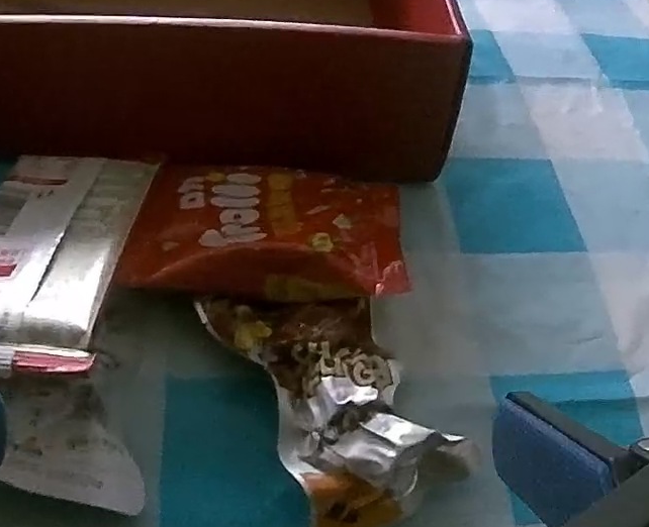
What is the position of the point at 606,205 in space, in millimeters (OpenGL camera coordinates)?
(123, 24, -313)

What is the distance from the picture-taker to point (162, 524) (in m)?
0.211

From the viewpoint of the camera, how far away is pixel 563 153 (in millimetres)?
333

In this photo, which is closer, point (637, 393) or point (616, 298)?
point (637, 393)

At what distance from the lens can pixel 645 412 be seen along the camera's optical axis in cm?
24.9

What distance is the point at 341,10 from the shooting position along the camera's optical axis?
0.402m

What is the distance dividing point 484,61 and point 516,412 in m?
0.291

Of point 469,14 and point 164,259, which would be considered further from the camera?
point 469,14

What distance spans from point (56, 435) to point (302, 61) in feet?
0.511

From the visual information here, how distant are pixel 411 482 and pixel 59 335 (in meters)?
0.108

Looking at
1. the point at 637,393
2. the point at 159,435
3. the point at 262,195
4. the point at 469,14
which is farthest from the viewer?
the point at 469,14

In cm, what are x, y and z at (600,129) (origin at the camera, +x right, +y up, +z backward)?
(13.6, 6.4, -34.8)

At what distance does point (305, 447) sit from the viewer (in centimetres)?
21.5

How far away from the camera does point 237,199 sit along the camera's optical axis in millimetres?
279

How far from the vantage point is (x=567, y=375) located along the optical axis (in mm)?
256

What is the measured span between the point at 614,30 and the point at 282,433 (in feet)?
1.083

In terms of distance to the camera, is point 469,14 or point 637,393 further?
point 469,14

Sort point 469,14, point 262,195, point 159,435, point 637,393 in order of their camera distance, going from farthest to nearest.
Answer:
point 469,14, point 262,195, point 637,393, point 159,435

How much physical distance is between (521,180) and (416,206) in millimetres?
52

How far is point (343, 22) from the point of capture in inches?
15.46

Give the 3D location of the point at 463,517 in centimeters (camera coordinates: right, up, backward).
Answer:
(4.4, -7.8, -22.1)

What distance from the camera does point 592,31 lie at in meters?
0.411

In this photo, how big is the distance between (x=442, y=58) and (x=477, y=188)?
0.068m
